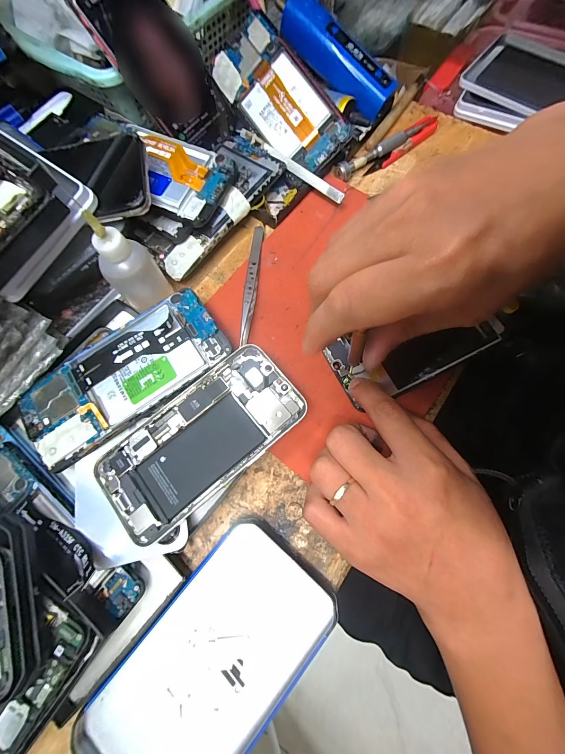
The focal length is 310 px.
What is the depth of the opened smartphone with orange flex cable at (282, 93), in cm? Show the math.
Edge pixels: (233, 42), (330, 166)
Real size ≈ 15.0 cm
Size in pixels = sqrt((330 - 233)^2 + (166 - 42)^2) = 157 px
Depth = focal length * real size / size in pixels = 310 * 15.0 / 157 = 29.6 cm
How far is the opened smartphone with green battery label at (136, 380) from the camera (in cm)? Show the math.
Edge pixels: (30, 441), (211, 315)
Real size ≈ 16.2 cm
Size in pixels = sqrt((211 - 30)^2 + (441 - 315)^2) = 221 px
Depth = focal length * real size / size in pixels = 310 * 16.2 / 221 = 22.7 cm
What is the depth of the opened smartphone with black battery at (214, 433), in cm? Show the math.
Edge pixels: (116, 514), (282, 373)
Real size ≈ 15.3 cm
Size in pixels = sqrt((282 - 116)^2 + (514 - 373)^2) = 218 px
Depth = focal length * real size / size in pixels = 310 * 15.3 / 218 = 21.8 cm
